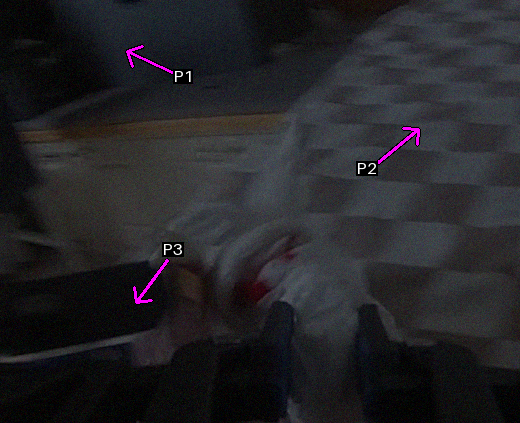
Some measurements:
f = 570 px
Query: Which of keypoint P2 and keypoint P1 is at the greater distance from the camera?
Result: I'd go with keypoint P1.
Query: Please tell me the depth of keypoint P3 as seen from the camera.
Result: Approximately 0.145 m.
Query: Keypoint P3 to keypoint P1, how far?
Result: roughly 1.590 m
